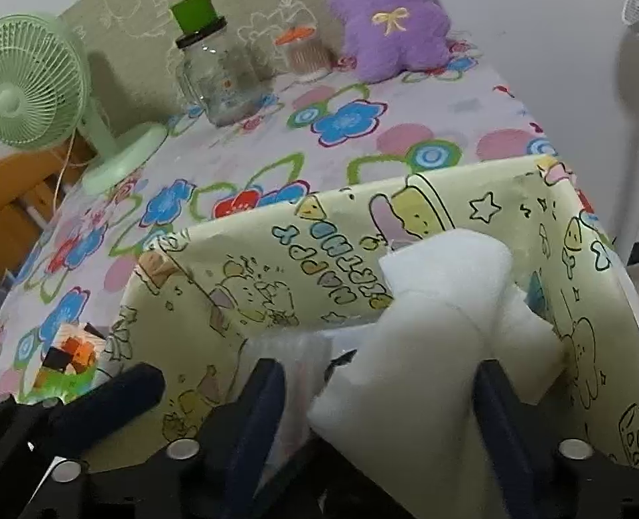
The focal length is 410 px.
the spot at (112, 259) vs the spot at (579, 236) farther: spot at (112, 259)
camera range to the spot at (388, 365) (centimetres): 11
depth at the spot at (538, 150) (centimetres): 29
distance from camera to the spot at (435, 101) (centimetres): 39
